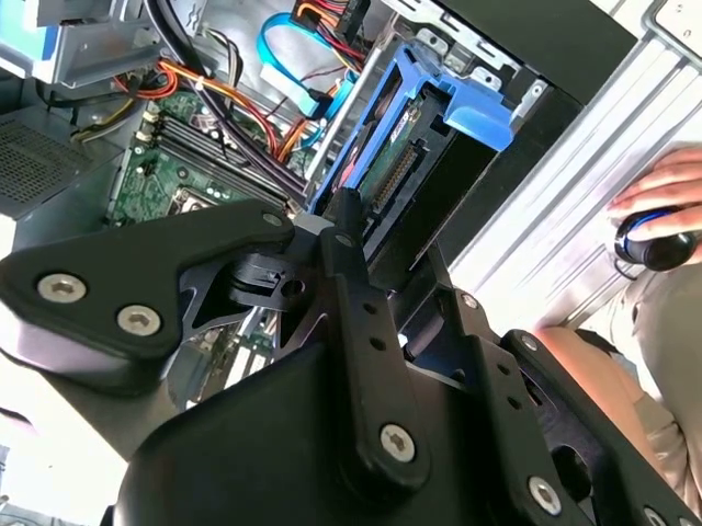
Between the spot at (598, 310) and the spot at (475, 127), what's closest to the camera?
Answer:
spot at (475, 127)
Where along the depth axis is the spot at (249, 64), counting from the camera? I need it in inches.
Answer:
14.8
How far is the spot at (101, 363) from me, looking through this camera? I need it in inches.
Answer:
2.5
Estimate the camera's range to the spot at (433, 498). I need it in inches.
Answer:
2.6
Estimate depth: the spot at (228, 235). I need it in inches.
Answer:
3.8
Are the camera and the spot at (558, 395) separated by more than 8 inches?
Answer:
No
